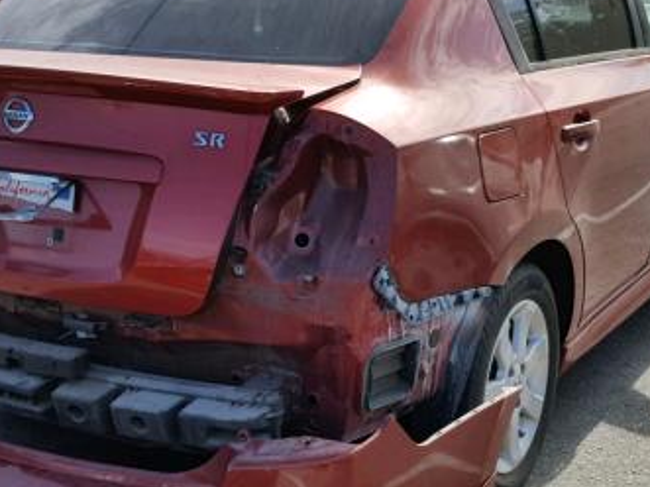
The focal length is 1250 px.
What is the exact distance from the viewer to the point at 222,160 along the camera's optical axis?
111 inches

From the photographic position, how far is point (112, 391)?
2917 mm

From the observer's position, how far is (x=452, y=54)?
334cm

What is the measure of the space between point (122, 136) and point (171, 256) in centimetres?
31

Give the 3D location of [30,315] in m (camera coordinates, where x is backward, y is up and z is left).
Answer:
(-3.10, -0.18, 0.73)

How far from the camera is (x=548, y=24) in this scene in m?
3.82

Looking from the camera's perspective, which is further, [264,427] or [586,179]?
[586,179]

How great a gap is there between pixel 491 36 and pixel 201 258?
1.18 metres

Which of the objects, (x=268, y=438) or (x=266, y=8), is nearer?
(x=268, y=438)

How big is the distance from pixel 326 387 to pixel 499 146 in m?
0.86

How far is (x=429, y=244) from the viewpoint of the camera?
296 cm

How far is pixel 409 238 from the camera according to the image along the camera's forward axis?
2.90 m

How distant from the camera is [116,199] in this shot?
2.92 m

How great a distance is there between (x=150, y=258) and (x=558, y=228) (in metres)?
1.30

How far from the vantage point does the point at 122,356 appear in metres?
3.00

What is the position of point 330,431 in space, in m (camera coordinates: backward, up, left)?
(-2.84, -0.43, -0.01)

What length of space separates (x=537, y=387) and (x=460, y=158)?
3.10 ft

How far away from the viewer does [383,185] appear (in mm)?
2842

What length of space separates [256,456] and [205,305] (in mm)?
381

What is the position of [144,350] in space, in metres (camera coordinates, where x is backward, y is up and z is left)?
(-2.97, -0.26, 0.43)
